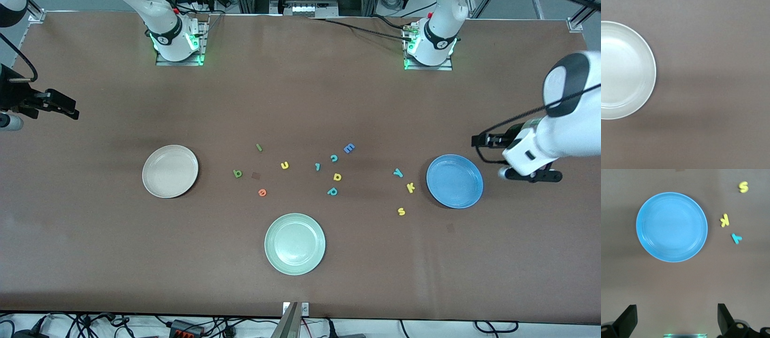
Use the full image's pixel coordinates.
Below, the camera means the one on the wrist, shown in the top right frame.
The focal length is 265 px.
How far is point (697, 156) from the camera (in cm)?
58.3
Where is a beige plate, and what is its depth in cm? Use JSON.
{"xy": [606, 70], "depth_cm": 54.2}
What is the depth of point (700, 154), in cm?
58.2
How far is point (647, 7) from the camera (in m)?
0.519
